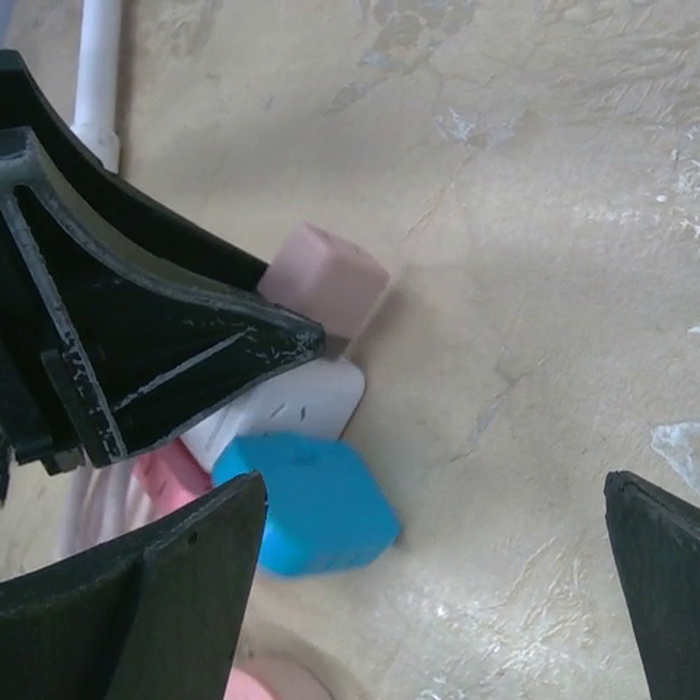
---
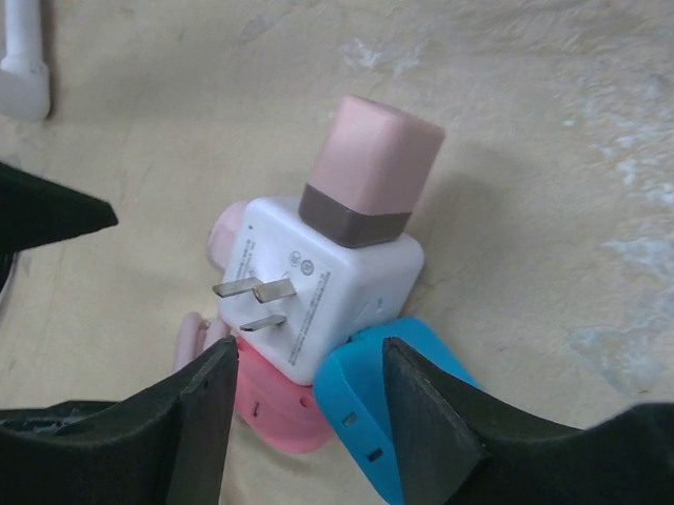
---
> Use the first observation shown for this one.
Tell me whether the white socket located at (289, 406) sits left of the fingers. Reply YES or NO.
YES.
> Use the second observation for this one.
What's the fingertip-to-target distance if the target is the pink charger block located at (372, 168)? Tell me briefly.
0.058 m away.
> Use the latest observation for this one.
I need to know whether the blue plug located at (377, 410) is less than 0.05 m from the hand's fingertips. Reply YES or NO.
YES.
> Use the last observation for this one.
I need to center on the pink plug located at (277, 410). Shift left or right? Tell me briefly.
For the pink plug located at (277, 410), it's left.
